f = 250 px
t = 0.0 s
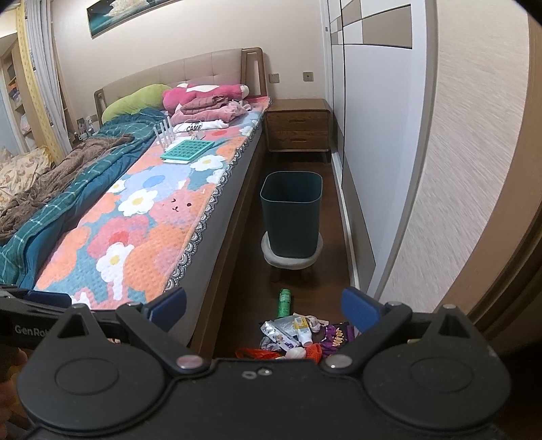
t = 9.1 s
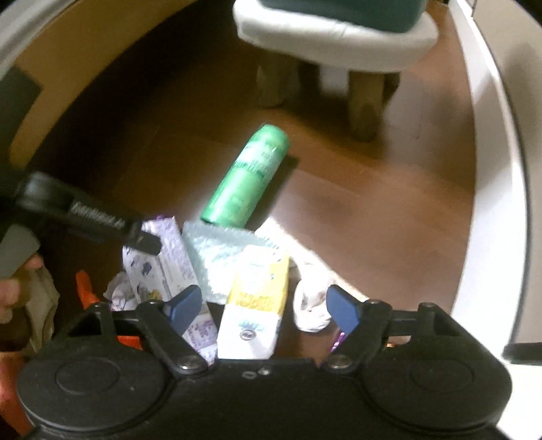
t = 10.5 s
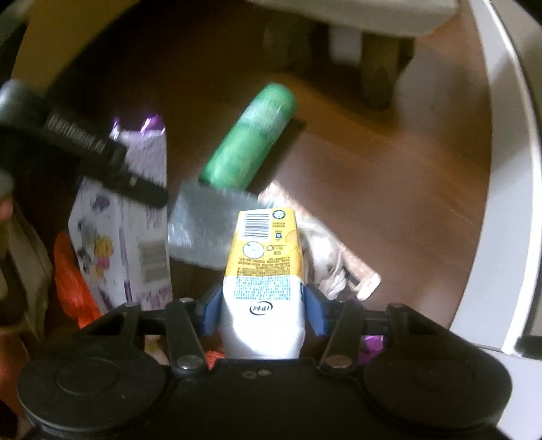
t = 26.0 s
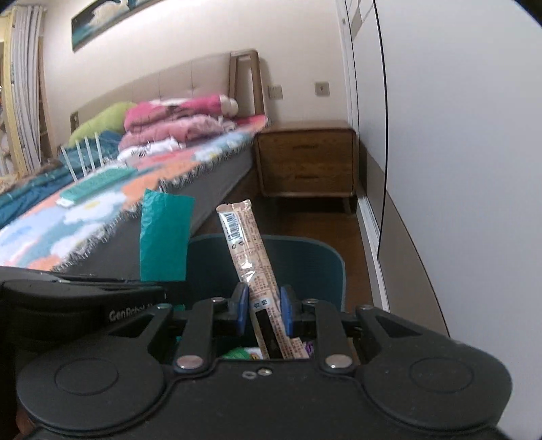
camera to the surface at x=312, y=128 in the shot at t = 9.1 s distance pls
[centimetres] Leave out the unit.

37

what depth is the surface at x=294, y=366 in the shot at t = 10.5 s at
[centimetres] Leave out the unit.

6

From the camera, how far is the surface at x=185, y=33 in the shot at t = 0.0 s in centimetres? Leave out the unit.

155

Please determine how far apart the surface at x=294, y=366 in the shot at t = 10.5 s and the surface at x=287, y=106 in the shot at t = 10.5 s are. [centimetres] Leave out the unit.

28

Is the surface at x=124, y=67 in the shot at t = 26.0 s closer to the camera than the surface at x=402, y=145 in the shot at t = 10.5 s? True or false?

false

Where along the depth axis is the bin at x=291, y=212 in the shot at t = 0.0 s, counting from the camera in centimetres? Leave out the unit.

86

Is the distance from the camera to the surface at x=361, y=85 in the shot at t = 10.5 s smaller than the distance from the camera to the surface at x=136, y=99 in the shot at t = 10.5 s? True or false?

true

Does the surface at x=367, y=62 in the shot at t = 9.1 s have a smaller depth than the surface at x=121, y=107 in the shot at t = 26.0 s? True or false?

true

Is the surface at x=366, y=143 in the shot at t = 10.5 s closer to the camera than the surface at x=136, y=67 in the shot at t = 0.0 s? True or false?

true

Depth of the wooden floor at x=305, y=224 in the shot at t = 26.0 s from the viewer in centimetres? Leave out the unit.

124

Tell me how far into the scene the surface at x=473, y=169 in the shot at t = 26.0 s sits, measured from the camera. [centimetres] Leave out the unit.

21

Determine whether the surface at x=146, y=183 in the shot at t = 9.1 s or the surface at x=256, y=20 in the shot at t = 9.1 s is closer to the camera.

surface at x=256, y=20 in the shot at t = 9.1 s

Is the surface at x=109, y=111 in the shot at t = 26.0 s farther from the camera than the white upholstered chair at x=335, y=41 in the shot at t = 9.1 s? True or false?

true

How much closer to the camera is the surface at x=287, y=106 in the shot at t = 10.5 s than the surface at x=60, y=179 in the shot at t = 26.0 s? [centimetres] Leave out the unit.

48

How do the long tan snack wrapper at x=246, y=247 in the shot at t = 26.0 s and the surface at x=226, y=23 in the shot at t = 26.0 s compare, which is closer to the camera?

long tan snack wrapper at x=246, y=247 in the shot at t = 26.0 s

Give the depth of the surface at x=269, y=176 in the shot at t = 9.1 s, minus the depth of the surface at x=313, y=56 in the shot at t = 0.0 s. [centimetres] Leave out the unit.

-135

